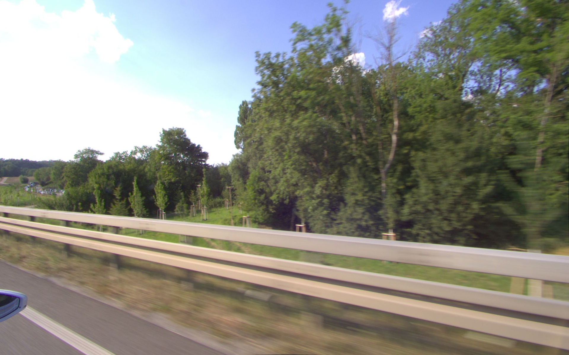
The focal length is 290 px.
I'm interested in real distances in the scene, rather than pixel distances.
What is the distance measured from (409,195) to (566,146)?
1249cm

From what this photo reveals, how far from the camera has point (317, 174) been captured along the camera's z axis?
2962cm

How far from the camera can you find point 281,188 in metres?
35.6

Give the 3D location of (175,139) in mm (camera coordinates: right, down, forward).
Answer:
(-22933, -8770, 61237)

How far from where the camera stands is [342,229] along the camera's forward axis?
82.1 feet

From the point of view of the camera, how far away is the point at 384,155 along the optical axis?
21448 mm

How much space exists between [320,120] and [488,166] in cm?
1067

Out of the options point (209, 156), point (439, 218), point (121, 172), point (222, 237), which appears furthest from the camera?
point (209, 156)

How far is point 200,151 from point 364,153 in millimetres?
47455

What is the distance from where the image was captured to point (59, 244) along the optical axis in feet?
20.8

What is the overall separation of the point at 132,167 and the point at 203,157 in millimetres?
17141

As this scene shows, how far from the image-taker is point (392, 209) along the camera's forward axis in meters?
21.7

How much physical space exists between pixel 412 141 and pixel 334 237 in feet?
40.7

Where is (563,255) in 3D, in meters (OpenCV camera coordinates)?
(15.07, 3.78, 15.73)

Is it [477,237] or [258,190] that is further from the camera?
[258,190]

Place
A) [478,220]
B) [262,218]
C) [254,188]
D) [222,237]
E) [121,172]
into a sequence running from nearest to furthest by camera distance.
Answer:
[478,220]
[222,237]
[262,218]
[254,188]
[121,172]

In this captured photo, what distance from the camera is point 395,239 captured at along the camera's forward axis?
59.1ft

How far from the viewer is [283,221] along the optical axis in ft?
135

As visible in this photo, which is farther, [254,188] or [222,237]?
[254,188]

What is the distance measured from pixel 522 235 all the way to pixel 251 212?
83.6 feet

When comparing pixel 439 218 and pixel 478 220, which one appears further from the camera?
pixel 478 220

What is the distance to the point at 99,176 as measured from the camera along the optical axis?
47.1m

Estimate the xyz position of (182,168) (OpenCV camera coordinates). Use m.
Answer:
(-21.53, -2.92, 60.96)
